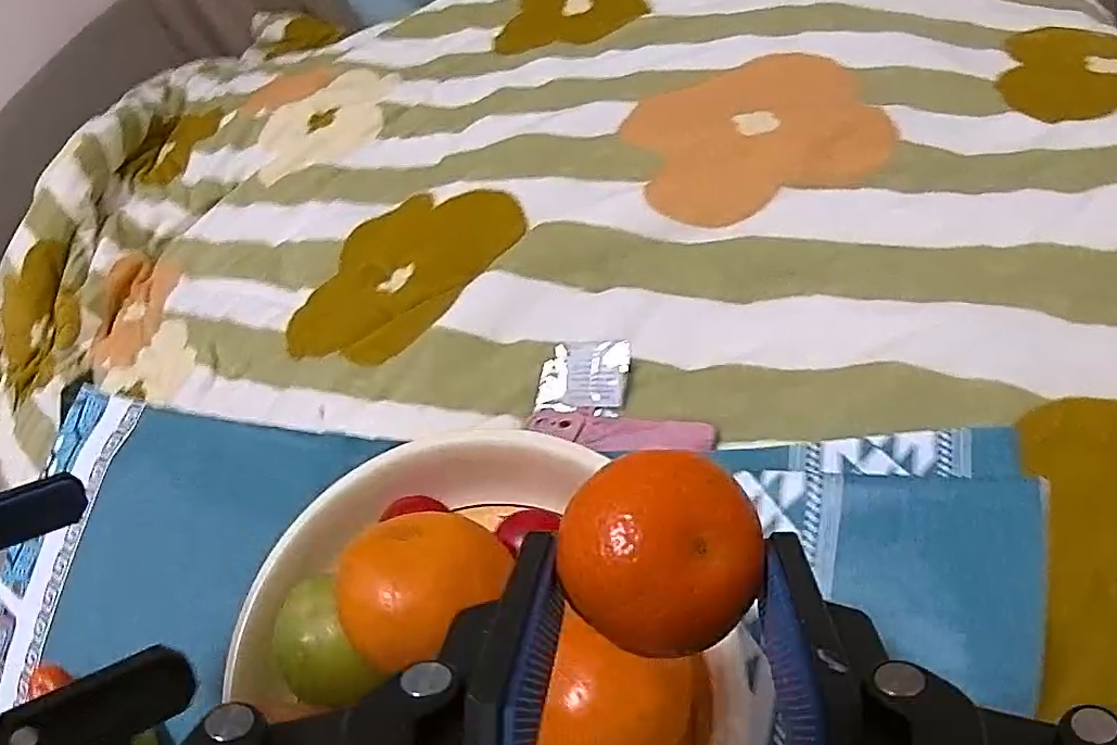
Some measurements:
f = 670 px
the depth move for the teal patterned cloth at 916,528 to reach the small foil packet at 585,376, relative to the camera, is farther
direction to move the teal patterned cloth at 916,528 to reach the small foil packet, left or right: left
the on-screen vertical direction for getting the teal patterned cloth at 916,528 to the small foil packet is up
